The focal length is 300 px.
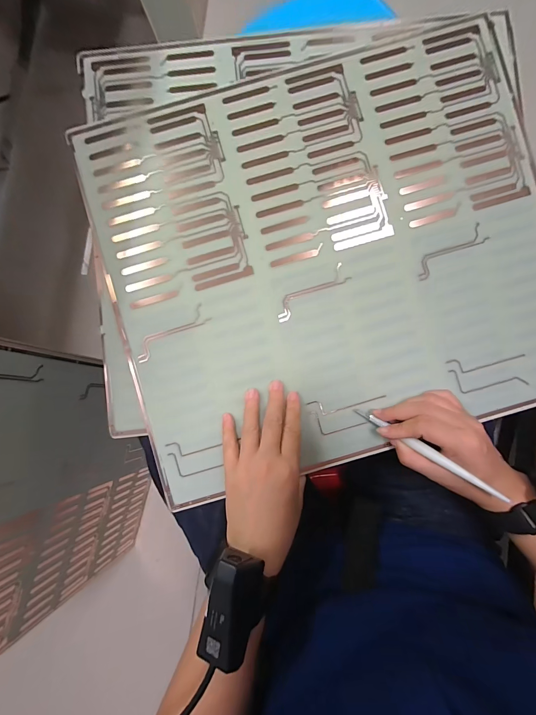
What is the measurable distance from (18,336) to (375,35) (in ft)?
2.929

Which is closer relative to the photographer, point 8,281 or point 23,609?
point 23,609

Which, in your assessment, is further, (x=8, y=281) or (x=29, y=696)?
(x=29, y=696)

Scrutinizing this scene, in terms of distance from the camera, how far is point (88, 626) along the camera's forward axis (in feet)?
4.494

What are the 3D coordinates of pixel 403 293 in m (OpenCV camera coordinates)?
(0.150, -0.067, 0.332)

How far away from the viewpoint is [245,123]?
1.196ft

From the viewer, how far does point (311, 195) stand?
0.351 meters

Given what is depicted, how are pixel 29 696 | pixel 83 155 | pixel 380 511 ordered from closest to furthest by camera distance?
1. pixel 380 511
2. pixel 83 155
3. pixel 29 696

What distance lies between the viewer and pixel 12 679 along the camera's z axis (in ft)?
3.890

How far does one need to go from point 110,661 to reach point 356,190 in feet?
6.972

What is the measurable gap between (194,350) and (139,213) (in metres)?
0.165

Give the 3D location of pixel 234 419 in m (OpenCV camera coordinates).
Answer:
(-0.035, 0.069, 0.319)

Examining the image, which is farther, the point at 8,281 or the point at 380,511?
the point at 8,281

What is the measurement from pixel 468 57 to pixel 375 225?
0.214m

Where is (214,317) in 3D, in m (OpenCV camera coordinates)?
(-0.057, -0.040, 0.341)

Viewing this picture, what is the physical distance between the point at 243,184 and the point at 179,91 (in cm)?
13.1

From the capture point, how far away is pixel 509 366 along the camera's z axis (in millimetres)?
317

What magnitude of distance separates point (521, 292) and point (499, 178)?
0.416 feet

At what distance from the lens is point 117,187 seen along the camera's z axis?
0.369 metres

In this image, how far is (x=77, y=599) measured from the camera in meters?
1.368

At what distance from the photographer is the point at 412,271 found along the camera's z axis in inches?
13.10

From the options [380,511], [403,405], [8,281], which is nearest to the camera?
[403,405]

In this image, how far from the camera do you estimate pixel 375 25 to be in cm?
37.5
